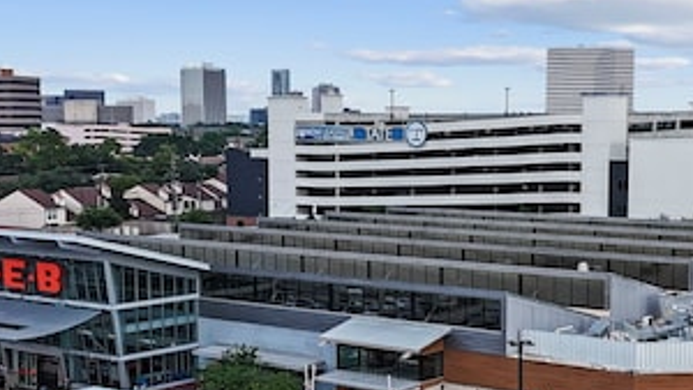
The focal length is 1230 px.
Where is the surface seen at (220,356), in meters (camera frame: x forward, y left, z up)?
(69.08, 7.07, -9.10)

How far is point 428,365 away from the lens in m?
62.2

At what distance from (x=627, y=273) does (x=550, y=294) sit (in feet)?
27.5

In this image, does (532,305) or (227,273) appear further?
(227,273)

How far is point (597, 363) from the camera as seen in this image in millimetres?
57783

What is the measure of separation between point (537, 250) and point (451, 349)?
15909 mm

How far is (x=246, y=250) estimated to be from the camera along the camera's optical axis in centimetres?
7421

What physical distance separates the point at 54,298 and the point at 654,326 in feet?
110

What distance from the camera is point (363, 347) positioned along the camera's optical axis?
6292 cm

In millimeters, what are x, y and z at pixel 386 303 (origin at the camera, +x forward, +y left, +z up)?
(67842, -2238, -6012)

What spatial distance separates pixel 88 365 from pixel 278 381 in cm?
1343

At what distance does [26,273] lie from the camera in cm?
7216

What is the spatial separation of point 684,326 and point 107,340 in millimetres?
31398

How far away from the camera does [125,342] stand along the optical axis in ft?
225

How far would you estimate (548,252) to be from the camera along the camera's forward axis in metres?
76.0

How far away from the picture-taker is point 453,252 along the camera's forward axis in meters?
78.6

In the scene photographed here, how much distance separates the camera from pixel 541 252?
76.0 meters

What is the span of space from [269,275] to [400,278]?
8911 millimetres

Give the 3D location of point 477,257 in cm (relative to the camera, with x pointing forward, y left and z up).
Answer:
(7754, -827, -395)

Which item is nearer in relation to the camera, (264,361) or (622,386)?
(622,386)

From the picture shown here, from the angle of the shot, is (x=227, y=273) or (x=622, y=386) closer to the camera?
(x=622, y=386)
